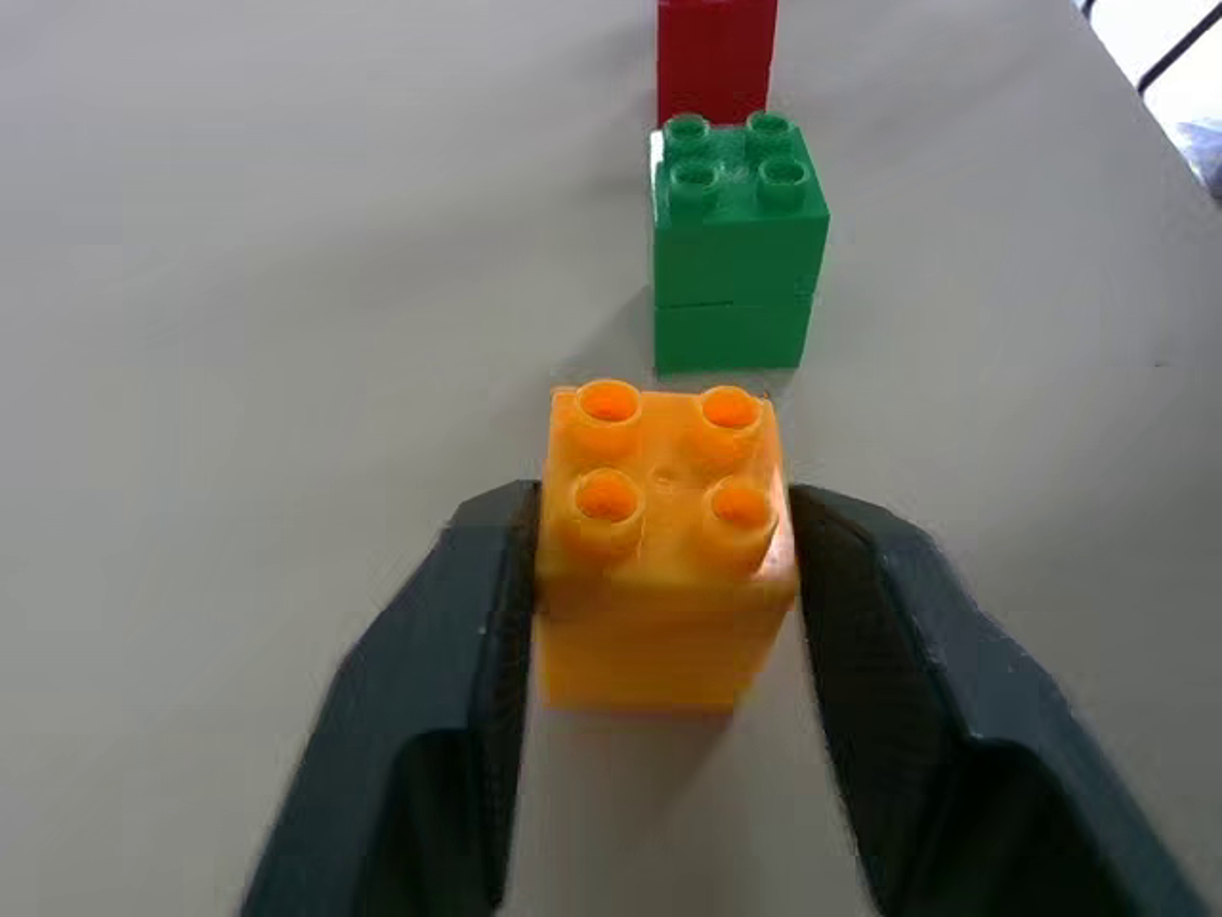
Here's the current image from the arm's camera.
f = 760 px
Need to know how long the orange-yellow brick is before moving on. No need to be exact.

Approx. 4 cm.

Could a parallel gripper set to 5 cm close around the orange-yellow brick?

Yes.

